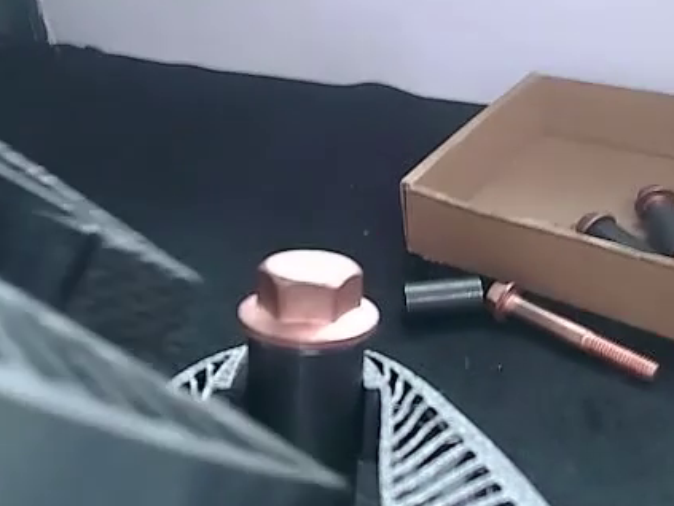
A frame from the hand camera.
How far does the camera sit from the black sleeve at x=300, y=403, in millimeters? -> 112 mm
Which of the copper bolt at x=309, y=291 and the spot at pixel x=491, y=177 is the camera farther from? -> The spot at pixel x=491, y=177
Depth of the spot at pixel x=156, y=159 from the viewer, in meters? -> 0.490 m
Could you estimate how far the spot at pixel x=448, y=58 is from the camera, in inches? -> 19.7 in
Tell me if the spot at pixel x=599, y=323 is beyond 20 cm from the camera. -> Yes
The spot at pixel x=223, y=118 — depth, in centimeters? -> 53.7 cm
